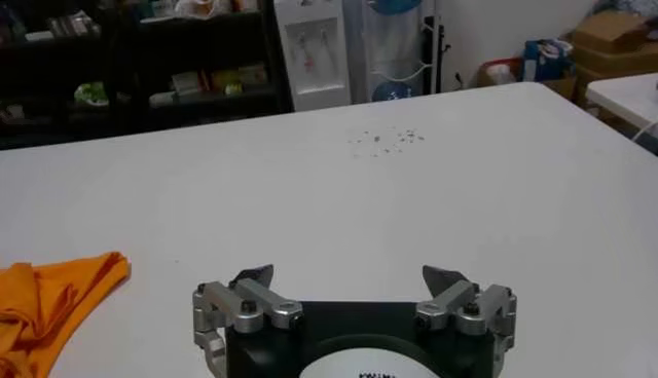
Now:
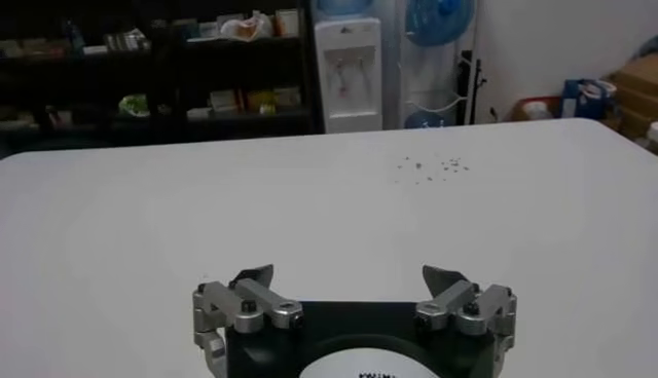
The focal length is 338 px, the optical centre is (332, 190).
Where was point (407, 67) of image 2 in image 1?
[372, 37]
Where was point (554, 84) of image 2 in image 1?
[516, 46]
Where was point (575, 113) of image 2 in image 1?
[535, 74]
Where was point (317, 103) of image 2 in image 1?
[283, 79]
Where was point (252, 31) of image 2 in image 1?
[209, 8]
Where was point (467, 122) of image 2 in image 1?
[433, 90]
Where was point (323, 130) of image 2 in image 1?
[292, 108]
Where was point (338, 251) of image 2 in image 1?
[303, 226]
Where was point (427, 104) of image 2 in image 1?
[393, 73]
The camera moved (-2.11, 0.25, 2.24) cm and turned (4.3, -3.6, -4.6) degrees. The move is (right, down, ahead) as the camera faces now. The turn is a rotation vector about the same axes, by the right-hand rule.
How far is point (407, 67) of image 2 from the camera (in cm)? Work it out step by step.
Same point in image 1: (372, 37)
Lens distortion: small
Without the rotation = (372, 37) rotated by (-4.3, 3.6, 4.6) degrees = (403, 70)
Disparity in x = 403 - 407 = -4 px, too small to triangulate
Depth ≈ 191.5 cm
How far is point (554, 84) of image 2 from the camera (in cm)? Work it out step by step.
Same point in image 1: (516, 46)
Lens distortion: small
Without the rotation = (516, 46) rotated by (-4.3, 3.6, 4.6) degrees = (549, 86)
Disparity in x = 549 - 554 = -5 px, too small to triangulate
Depth ≈ 194.0 cm
